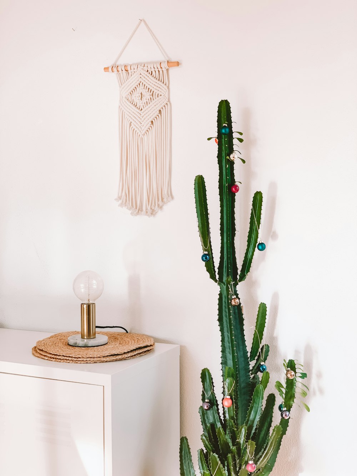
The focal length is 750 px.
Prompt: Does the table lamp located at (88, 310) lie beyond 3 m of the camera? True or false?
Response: False

